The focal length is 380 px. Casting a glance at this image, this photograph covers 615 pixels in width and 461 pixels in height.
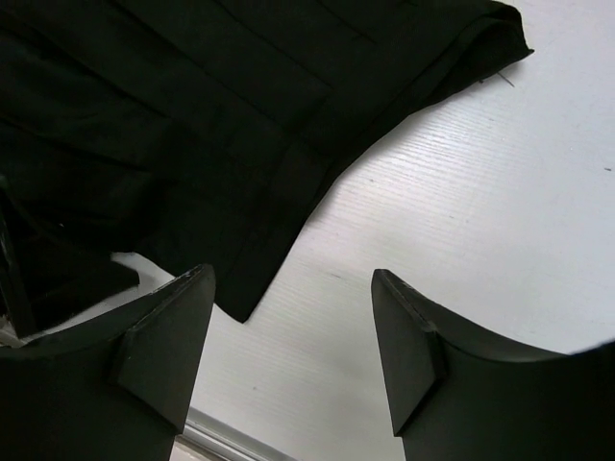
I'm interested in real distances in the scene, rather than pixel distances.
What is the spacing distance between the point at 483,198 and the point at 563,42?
0.124 m

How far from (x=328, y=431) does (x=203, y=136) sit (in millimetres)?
265

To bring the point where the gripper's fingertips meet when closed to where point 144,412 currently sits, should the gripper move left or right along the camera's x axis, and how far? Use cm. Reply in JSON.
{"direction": "left", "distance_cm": 3.2}

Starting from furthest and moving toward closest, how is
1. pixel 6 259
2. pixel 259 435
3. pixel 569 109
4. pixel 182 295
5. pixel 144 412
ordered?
pixel 259 435
pixel 569 109
pixel 6 259
pixel 182 295
pixel 144 412

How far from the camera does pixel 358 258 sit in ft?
0.981

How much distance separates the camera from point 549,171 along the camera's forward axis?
27.0 cm

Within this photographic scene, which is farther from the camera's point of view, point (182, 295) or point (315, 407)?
point (315, 407)

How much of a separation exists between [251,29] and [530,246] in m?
0.278

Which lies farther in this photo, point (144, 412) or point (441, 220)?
point (441, 220)

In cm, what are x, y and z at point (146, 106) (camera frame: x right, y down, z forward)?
(-14.2, -11.5, 33.0)

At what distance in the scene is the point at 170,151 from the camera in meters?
0.324

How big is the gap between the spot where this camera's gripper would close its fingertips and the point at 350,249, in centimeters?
15.6

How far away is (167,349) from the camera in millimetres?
101

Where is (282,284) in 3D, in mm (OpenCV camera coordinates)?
(-21, 40, 312)

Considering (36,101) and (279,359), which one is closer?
(279,359)

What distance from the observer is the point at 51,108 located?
1.152 ft

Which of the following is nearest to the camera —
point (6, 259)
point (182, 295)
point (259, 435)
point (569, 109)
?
point (182, 295)

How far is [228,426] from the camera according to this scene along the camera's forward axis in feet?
1.061

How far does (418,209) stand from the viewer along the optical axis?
0.289m

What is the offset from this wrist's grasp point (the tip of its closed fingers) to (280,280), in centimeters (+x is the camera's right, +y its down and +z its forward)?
(-1.7, 2.0, 16.3)

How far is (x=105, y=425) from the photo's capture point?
7.1 cm

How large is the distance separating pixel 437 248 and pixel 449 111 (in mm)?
104

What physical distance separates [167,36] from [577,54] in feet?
1.056

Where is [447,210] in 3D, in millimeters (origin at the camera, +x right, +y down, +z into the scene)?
(106, -19, 285)

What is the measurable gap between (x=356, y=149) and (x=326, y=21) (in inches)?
4.19

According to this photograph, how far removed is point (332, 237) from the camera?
30.3cm

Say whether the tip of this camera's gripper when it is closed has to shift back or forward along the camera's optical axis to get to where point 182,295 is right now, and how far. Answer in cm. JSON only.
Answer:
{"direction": "back", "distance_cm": 3.8}
